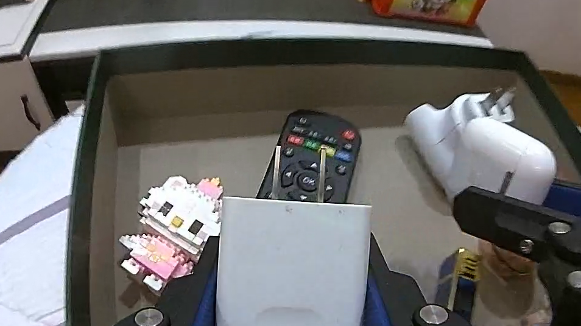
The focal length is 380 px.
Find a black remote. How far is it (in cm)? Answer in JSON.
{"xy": [307, 131], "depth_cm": 20.8}
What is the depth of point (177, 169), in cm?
19.9
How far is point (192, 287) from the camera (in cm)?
9.0
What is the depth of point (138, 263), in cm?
14.5
